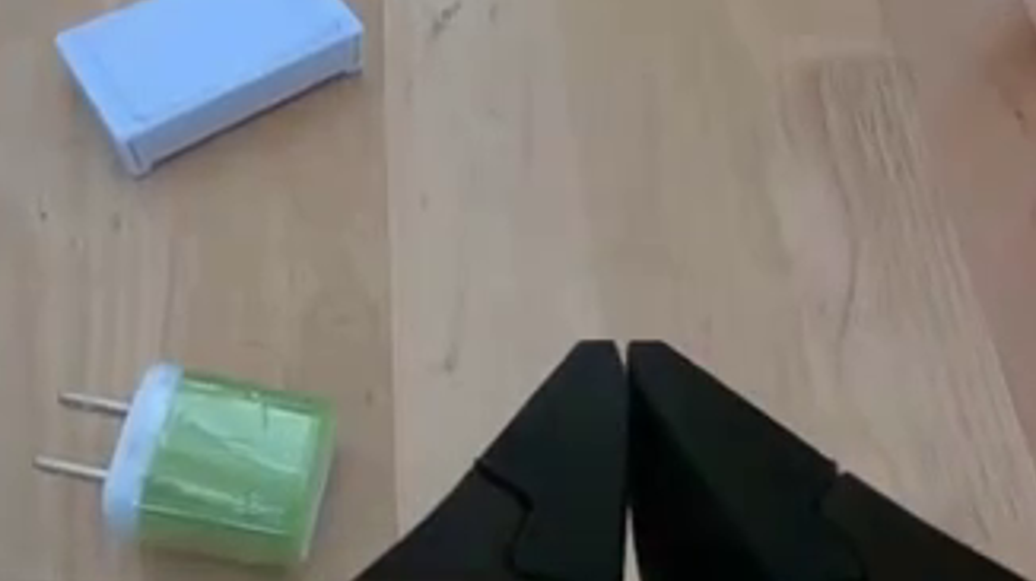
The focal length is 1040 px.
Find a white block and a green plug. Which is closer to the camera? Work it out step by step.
White block: at (208, 52), depth ~ 23.5 cm
Green plug: at (224, 468), depth ~ 17.6 cm
Compare the depths: 17.6 < 23.5
Answer: green plug
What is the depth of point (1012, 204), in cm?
26.5
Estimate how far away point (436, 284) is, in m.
0.23
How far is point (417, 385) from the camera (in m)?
0.22
